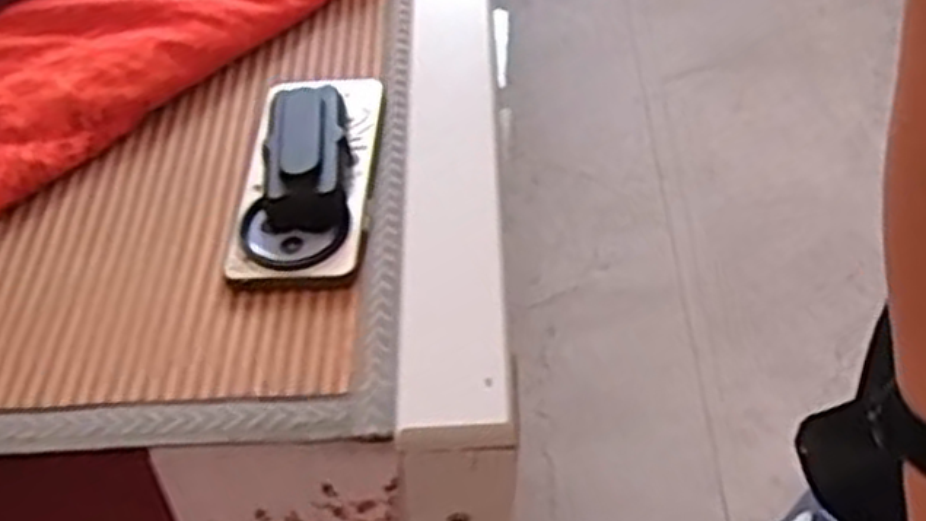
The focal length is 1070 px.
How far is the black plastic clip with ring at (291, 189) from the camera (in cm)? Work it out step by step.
Opposite edges: (330, 83), (281, 270)
Physical size ≈ 11.8 cm
Apparent size = √((330 − 281)² + (270 − 83)²) = 193 px
Distance = focal length × physical size ÷ apparent size = 1070 × 11.8 ÷ 193 = 65.4 cm
